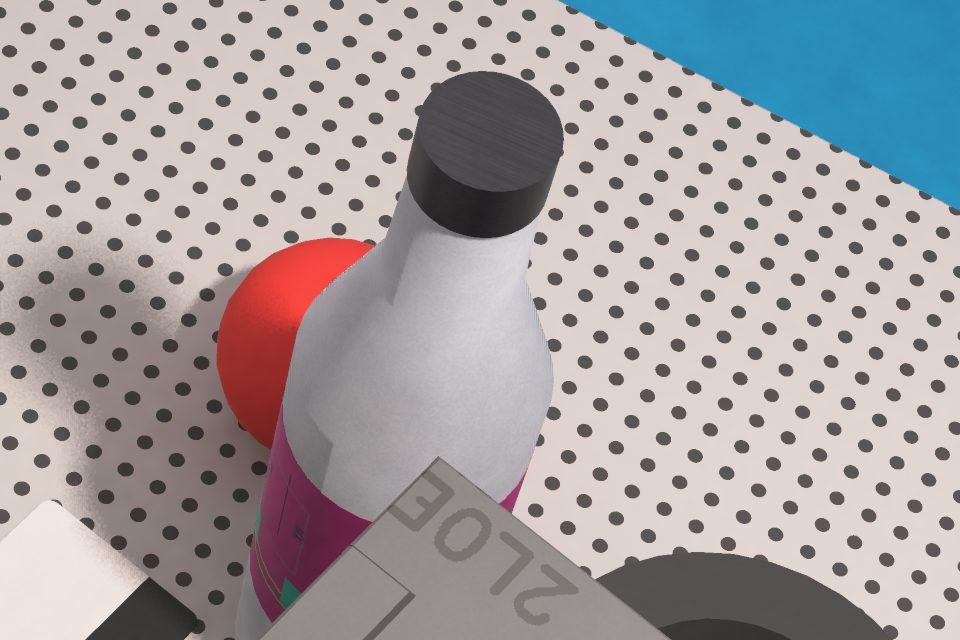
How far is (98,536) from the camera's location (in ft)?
2.759

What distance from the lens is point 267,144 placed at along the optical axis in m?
0.918

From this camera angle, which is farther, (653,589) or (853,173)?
(853,173)

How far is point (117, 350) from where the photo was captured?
873 mm

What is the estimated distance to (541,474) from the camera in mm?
874

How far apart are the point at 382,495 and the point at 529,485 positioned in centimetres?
16.1

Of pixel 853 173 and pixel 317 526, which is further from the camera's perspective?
pixel 853 173

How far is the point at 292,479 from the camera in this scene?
0.738 m

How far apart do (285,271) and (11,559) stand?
0.104 metres

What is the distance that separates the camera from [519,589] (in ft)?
2.045

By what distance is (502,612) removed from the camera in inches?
24.41

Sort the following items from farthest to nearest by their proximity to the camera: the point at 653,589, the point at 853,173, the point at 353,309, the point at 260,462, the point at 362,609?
1. the point at 853,173
2. the point at 260,462
3. the point at 653,589
4. the point at 353,309
5. the point at 362,609

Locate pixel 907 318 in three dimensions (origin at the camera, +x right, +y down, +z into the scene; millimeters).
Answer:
(124, 0, 922)

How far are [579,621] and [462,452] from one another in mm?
91

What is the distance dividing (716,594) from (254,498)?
132 mm

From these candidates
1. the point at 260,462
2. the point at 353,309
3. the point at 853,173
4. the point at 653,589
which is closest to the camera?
the point at 353,309

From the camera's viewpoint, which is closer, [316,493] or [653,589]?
[316,493]

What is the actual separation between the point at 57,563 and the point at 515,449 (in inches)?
6.83

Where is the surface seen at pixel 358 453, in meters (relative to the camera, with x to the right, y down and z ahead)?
(-0.027, 0.030, 0.706)

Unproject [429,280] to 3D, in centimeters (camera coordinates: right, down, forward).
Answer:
(-1.1, -0.8, 66.8)

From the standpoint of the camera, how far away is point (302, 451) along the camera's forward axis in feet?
2.379

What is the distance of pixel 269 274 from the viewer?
0.835m
